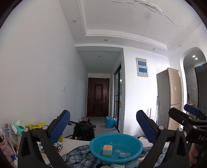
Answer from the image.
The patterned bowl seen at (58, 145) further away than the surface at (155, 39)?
Nope
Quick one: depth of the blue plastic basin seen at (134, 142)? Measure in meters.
Roughly 0.439 m
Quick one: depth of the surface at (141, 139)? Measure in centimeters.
Roughly 58.4 cm
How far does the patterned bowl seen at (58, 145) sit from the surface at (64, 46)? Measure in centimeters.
Roughly 152.7 cm
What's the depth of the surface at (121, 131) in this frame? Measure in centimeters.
Roughly 175.3 cm
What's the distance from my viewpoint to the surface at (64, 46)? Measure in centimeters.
Roughly 124.0 cm
